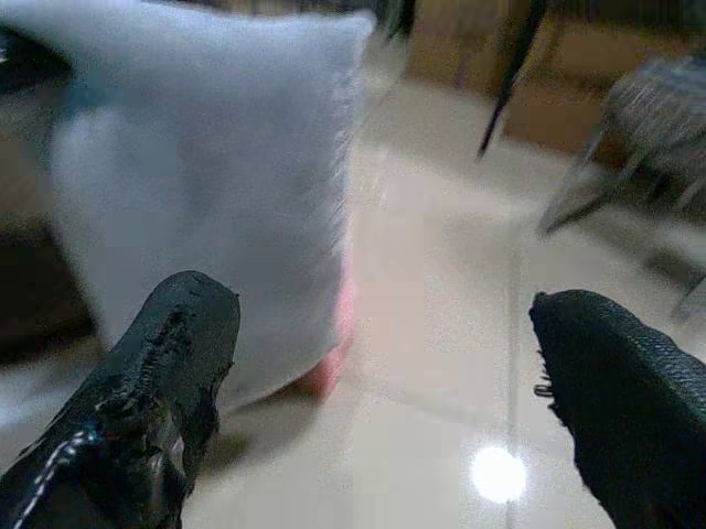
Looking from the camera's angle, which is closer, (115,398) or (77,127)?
(115,398)

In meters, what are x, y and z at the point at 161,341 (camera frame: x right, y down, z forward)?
(-0.029, 0.012, 0.070)

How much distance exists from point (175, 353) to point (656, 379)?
7.2 cm

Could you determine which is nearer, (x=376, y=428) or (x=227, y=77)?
(x=227, y=77)

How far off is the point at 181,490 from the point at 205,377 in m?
0.02

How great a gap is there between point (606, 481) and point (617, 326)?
0.03 metres

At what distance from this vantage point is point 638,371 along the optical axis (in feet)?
0.23

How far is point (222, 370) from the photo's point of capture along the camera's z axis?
0.291 ft

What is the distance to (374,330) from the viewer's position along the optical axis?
86.0 cm

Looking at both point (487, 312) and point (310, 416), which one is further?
point (487, 312)

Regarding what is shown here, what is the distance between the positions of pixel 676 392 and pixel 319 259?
0.39m

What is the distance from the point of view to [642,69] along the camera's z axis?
96.2 cm

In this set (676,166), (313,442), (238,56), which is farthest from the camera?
(676,166)

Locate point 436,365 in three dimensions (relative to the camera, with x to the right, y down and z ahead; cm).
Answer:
(15.3, 19.0, 81.8)

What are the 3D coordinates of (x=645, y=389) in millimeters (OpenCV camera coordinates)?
(44, 19, 68)

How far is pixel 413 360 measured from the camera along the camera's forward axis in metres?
0.82

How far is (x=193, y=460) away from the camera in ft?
0.24

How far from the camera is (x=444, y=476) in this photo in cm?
66.7

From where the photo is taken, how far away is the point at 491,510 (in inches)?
25.14

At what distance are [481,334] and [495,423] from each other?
0.19m

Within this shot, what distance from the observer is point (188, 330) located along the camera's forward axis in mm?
76

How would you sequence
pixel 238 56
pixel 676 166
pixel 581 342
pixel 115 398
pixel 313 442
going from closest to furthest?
pixel 115 398
pixel 581 342
pixel 238 56
pixel 313 442
pixel 676 166

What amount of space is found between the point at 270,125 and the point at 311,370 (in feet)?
1.47
